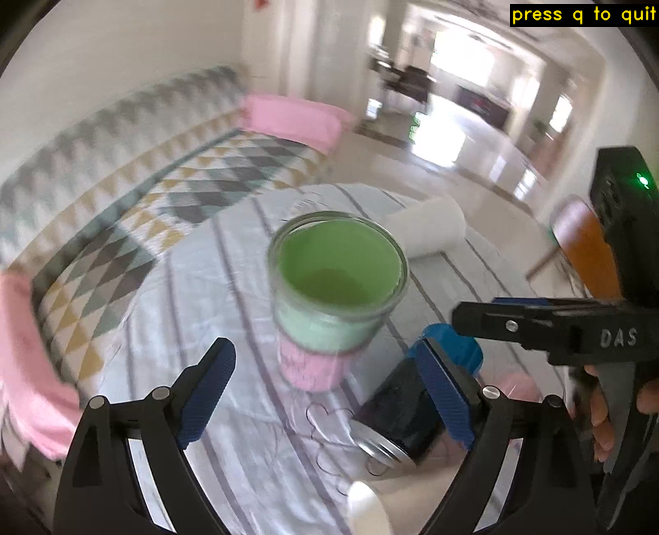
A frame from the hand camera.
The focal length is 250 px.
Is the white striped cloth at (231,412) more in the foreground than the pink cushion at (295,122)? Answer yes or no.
yes

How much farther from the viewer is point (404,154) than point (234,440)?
200.5 centimetres

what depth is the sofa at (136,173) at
78.1 centimetres

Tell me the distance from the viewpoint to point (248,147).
110.5 centimetres

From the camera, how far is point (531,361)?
22.1 centimetres

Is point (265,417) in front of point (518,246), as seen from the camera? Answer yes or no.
yes

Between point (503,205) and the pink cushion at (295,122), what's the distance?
203.5 centimetres

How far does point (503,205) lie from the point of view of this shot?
193.6 centimetres

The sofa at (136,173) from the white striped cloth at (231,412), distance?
106.0 centimetres

